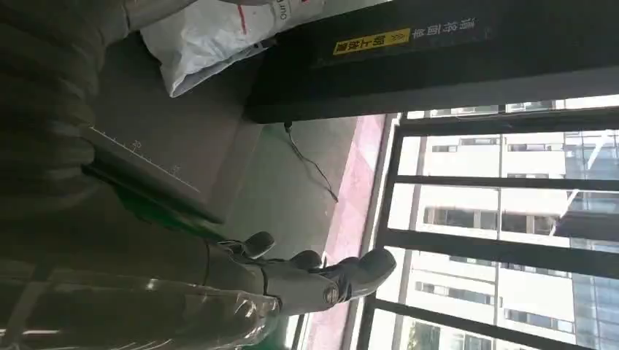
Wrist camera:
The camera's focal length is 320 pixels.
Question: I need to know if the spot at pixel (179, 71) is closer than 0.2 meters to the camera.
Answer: No.

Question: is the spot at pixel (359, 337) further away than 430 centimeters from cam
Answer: No.

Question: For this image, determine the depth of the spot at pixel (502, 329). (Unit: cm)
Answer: Approx. 178.9 centimeters.

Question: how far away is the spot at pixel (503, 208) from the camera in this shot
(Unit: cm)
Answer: Approx. 226.4 centimeters.

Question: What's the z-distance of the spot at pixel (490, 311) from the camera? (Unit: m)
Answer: Approx. 2.016 meters.

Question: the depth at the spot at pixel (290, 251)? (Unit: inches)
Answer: Approx. 21.7 inches.

